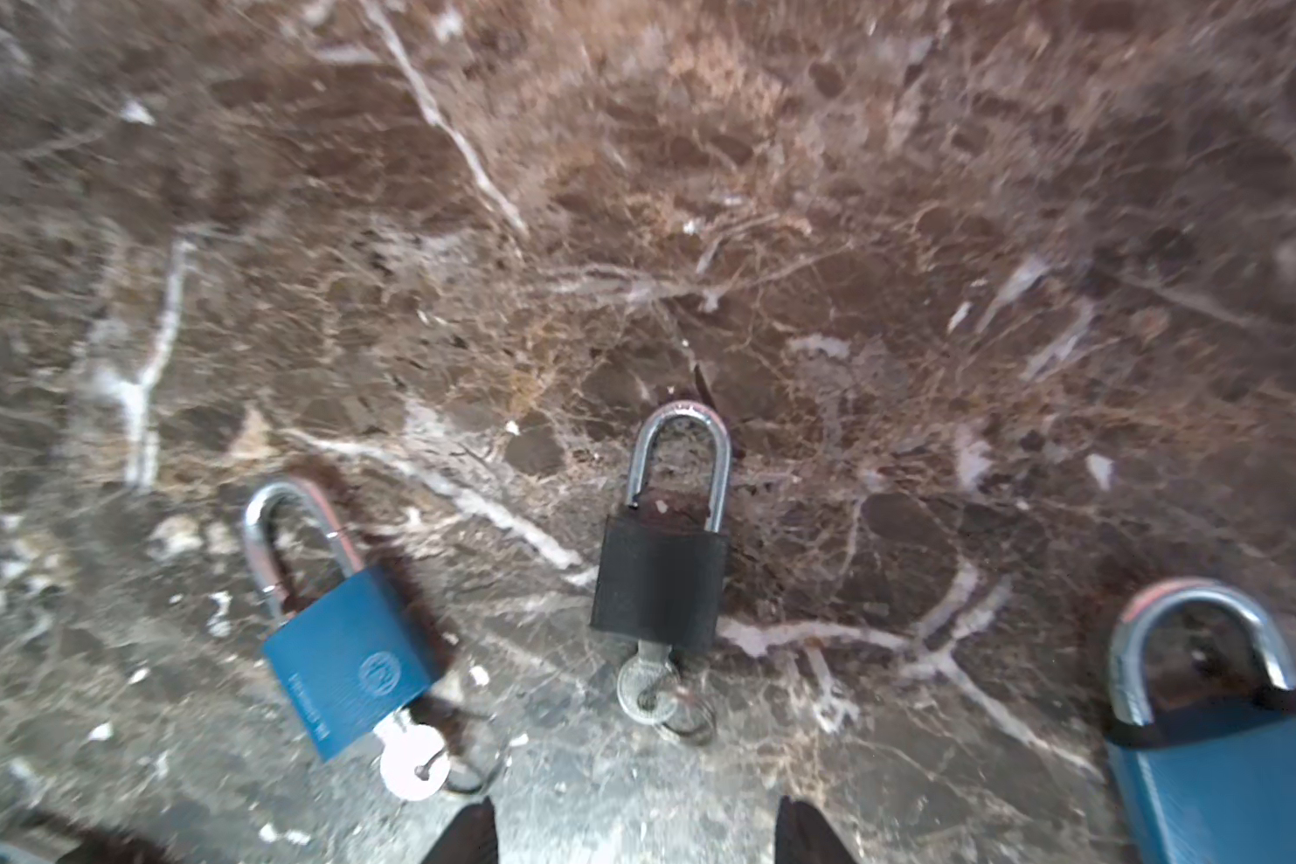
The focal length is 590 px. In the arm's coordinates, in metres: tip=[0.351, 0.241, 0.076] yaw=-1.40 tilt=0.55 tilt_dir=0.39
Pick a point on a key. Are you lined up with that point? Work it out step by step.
Key: pixel (648, 682)
Where the gripper would land: (656, 726)
Gap right in the image ≈ -0.002 m
Gap up in the image ≈ 0.011 m
Image right, in the arm's axes = (cos(yaw), sin(yaw)) = (cos(-1.40), sin(-1.40)) = (0.170, -0.985)
Image up, in the arm's axes = (-sin(yaw), cos(yaw)) = (0.985, 0.170)
Move = gap right * image right + gap up * image up = -0.002 * (0.170, -0.985) + 0.011 * (0.985, 0.170) = (0.010, 0.004) m
Target = tip + move = (0.351, 0.241) + (0.010, 0.004) = (0.361, 0.245) m
Length of the move = sqrt(0.010^2 + 0.004^2) = 0.011 m
Lined up (within 0.02 m)? 0.011 < 0.02, so yes
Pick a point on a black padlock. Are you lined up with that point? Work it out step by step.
Black padlock: pixel (661, 577)
Where the gripper would land: (656, 726)
Gap right in the image ≈ 0.002 m
Gap up in the image ≈ 0.035 m
Image right, in the arm's axes = (cos(yaw), sin(yaw)) = (cos(-1.40), sin(-1.40)) = (0.170, -0.985)
Image up, in the arm's axes = (-sin(yaw), cos(yaw)) = (0.985, 0.170)
Move = gap right * image right + gap up * image up = 0.002 * (0.170, -0.985) + 0.035 * (0.985, 0.170) = (0.035, 0.004) m
Target = tip + move = (0.351, 0.241) + (0.035, 0.004) = (0.386, 0.245) m
Length of the move = sqrt(0.035^2 + 0.004^2) = 0.035 m
Lined up (within 0.02 m)? 0.035 >= 0.02, so no
